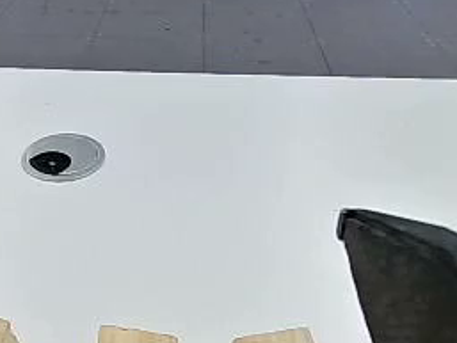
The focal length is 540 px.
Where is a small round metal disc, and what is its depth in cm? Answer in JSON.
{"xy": [61, 159], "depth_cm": 38.0}
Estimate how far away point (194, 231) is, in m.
0.322
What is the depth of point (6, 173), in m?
0.368
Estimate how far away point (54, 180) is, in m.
0.362
